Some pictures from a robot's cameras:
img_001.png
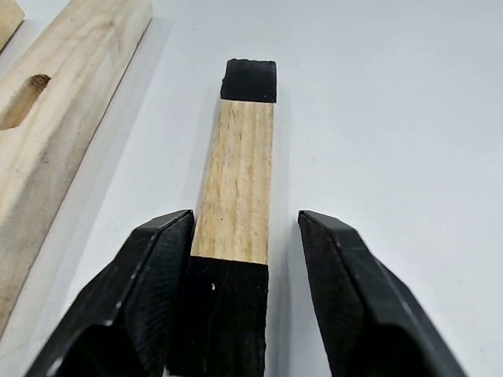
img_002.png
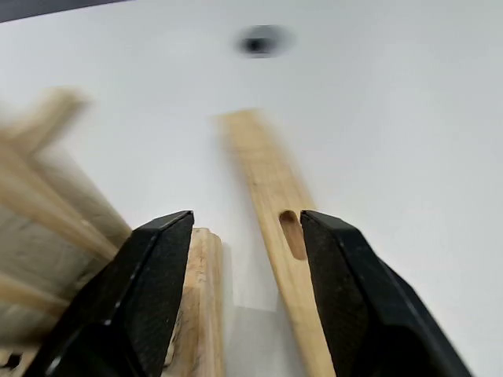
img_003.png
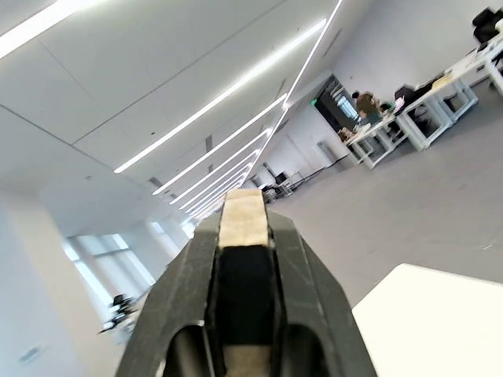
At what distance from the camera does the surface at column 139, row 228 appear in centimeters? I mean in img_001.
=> 7.3
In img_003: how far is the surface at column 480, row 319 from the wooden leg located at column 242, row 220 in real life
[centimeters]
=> 59.4
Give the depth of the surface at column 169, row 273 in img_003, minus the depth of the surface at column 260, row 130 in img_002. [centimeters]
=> -10.3
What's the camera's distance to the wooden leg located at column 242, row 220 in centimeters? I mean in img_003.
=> 7.9
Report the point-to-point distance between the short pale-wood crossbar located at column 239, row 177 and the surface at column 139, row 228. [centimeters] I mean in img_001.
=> 4.3
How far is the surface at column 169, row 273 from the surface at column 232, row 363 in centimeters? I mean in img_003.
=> 3.0
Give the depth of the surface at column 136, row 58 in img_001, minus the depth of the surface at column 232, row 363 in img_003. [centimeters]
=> 8.6
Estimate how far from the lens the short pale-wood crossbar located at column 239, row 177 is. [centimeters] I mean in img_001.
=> 9.9
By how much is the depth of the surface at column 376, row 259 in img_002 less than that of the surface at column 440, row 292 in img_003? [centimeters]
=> 48.0
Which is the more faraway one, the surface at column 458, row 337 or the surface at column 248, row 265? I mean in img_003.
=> surface at column 458, row 337
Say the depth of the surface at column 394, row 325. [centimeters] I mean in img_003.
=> 55.5
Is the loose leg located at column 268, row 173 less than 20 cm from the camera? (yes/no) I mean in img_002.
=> Yes.
